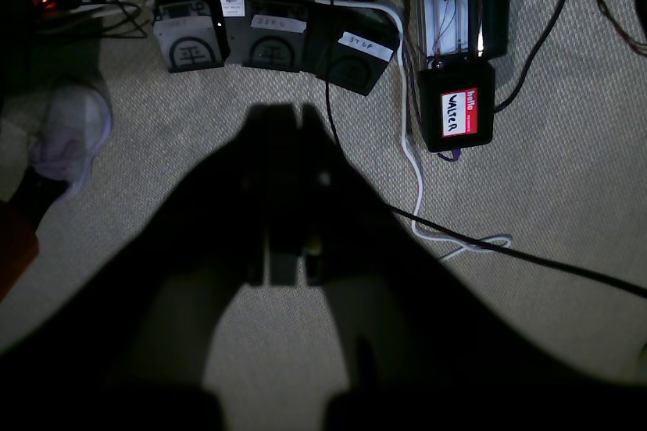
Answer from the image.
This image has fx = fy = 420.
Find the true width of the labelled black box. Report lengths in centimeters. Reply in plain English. The breadth of the labelled black box is about 11.0 cm.
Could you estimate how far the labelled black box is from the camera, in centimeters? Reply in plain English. From the viewpoint of this photo, the labelled black box is 66.1 cm away.
